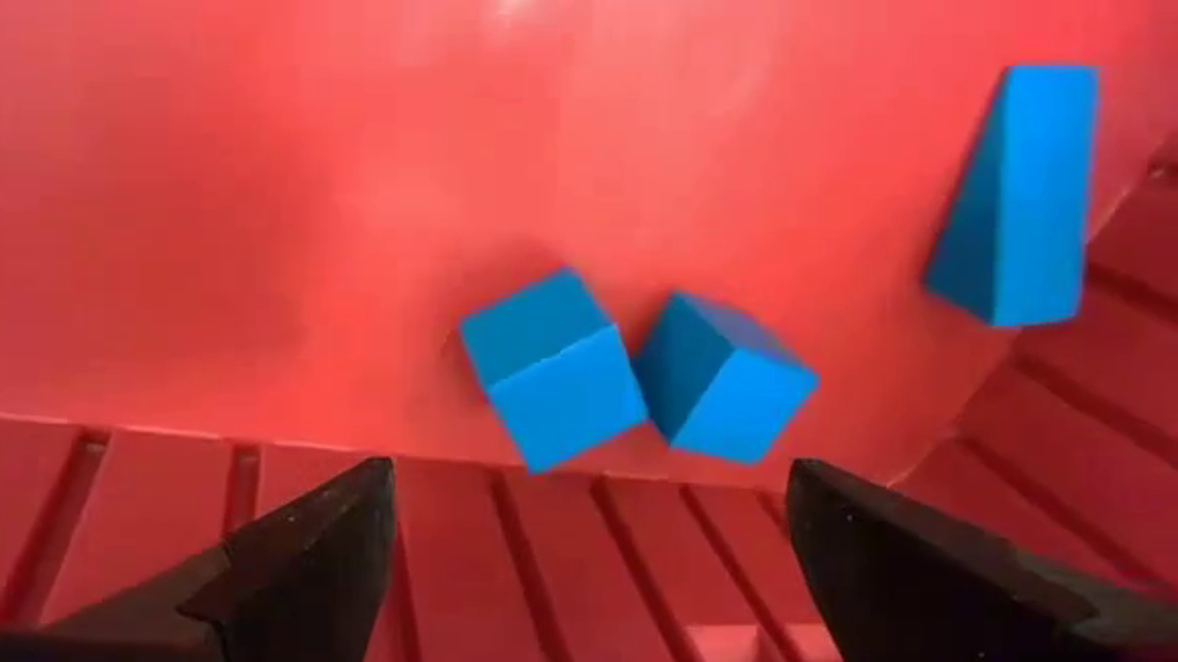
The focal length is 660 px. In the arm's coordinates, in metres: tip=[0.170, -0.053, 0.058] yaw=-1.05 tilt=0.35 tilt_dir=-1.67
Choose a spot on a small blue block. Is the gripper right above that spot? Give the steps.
Small blue block: at (724, 379)
Spot straight below the gripper: (533, 377)
Error right in the picture ≈ 0.046 m
Error up in the picture ≈ -0.009 m
Picture right, in the arm's axes = (cos(yaw), sin(yaw)) = (cos(-1.05), sin(-1.05)) = (0.498, -0.867)
Picture up, in the arm's axes = (-sin(yaw), cos(yaw)) = (0.867, 0.498)
Move = error right * picture right + error up * picture up = 0.046 * (0.498, -0.867) + (-0.009) * (0.867, 0.498) = (0.015, -0.044) m
New position = tip + move = (0.170, -0.053) + (0.015, -0.044) = (0.185, -0.097) m
Length of the move = sqrt(0.015^2 + (-0.044)^2) = 0.046 m
Lined up (within 0.02 m)? 0.046 >= 0.02, so no
